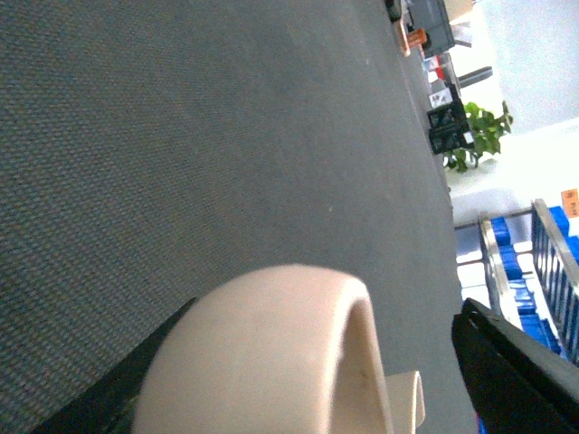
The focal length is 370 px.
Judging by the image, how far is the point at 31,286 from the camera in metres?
0.094

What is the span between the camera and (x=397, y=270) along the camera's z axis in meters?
0.440

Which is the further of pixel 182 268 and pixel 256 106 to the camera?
pixel 256 106

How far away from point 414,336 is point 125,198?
1.319ft

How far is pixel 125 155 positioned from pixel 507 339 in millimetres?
128

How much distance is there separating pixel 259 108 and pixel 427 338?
40.9 centimetres

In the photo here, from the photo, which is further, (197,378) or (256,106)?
(256,106)

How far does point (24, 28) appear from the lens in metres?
0.109

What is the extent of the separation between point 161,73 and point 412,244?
485mm

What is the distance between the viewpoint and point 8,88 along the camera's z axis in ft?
0.332

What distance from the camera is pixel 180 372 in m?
0.071

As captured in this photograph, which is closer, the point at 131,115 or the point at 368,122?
the point at 131,115

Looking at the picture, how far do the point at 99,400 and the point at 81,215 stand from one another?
0.064 meters

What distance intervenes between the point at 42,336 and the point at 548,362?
0.387 ft

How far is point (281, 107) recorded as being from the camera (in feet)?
0.845

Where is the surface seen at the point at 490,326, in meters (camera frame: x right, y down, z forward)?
(0.045, 0.024, 0.084)

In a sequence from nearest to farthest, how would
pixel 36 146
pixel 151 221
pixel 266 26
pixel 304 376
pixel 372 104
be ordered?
pixel 304 376 < pixel 36 146 < pixel 151 221 < pixel 266 26 < pixel 372 104

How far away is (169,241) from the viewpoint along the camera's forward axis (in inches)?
5.43

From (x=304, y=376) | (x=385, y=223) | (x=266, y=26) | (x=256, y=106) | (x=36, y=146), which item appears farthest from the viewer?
(x=385, y=223)

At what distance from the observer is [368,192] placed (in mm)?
407

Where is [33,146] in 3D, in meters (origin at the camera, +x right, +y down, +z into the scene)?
(-0.076, -0.022, 0.103)

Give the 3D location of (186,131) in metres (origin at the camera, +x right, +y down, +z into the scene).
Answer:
(-0.049, -0.042, 0.160)

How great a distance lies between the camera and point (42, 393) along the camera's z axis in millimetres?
92
